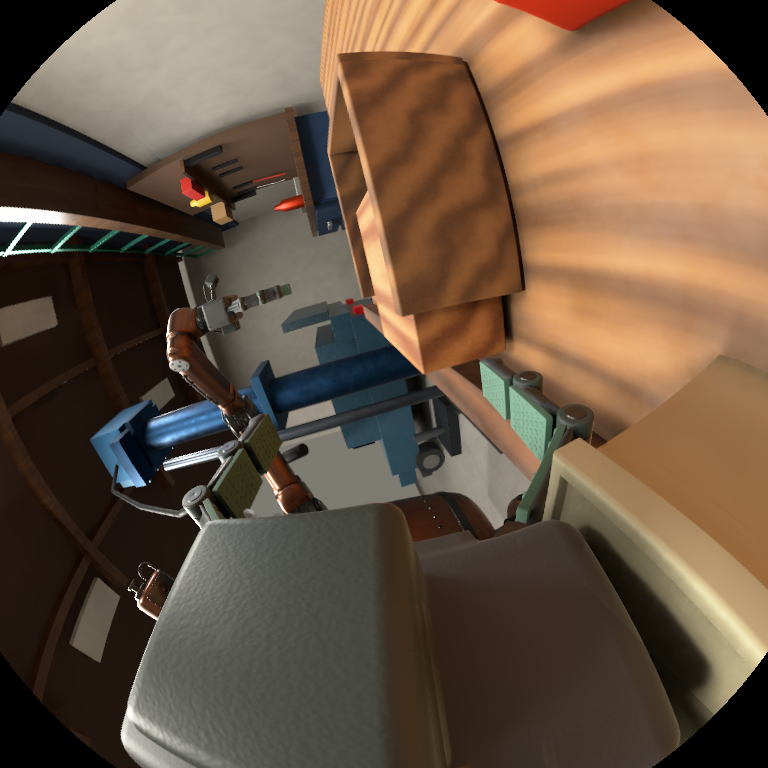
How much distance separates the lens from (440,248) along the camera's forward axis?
175 millimetres

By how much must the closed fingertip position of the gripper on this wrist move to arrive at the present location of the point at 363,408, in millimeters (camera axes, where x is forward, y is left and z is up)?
(1752, 135, -154)

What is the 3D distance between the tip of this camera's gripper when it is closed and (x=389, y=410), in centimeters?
178.0

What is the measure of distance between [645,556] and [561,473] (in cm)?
2.5

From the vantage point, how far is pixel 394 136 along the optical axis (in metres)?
0.139

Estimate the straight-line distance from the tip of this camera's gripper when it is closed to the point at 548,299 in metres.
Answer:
0.149

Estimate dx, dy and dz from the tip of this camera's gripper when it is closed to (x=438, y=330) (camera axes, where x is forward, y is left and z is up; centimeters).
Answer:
(5.2, -5.0, 5.7)

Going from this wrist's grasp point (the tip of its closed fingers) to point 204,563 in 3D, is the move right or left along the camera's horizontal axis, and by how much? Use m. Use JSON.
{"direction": "left", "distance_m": 0.017}

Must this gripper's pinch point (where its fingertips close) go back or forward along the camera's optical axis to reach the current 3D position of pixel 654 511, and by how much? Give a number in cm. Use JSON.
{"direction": "back", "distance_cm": 14.5}

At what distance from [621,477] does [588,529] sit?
0.013 m

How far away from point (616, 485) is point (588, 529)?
13 mm

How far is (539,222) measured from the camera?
0.513ft

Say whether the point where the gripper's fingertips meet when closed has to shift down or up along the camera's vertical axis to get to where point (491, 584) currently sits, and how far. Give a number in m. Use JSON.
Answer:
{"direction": "down", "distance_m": 0.018}

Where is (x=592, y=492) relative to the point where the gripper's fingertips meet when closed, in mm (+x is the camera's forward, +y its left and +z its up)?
(-134, -42, -6)

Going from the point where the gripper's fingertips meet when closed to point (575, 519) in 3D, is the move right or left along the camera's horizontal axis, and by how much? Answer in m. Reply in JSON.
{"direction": "right", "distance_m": 0.046}

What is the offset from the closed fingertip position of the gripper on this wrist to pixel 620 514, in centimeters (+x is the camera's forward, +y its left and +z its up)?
(-14.1, -4.3, -0.7)

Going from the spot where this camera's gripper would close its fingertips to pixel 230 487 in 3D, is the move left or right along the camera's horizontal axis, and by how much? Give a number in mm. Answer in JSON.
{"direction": "left", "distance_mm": 67}

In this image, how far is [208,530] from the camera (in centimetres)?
3.1

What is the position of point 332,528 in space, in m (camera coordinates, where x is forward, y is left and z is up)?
(0.029, 0.006, -0.017)

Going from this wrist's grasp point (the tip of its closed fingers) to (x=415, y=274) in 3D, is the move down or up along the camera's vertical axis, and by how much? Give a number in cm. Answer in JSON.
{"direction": "up", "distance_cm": 8.7}
